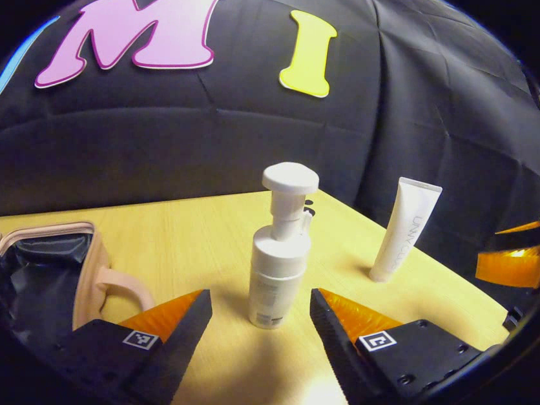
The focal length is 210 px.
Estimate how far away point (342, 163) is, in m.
0.599
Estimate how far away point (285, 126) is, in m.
0.451
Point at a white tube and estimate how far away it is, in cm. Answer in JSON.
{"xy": [405, 228], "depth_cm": 20.4}
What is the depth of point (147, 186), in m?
0.392
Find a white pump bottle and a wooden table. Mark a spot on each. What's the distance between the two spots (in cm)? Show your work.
White pump bottle: pixel (281, 250), depth ≈ 12.6 cm
Wooden table: pixel (185, 234), depth ≈ 34.0 cm
Offset in the image plane ≈ 15.1 cm
Depth offset = 34.0 − 12.6 = 21.4 cm
Distance = √(offset in the image plane² + depth offset²) = √(15.1² + 21.4²) = 26.2 cm
